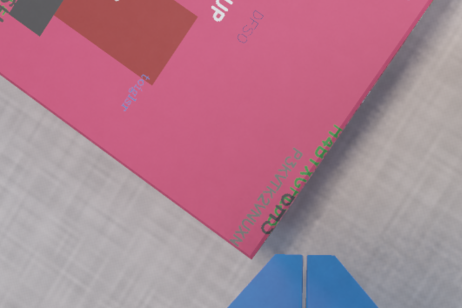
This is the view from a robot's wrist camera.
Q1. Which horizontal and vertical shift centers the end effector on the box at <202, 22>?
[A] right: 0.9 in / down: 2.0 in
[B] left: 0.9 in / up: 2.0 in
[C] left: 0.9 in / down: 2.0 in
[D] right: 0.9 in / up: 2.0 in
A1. B

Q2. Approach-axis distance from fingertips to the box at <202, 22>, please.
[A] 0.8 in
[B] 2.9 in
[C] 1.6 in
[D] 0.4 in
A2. A

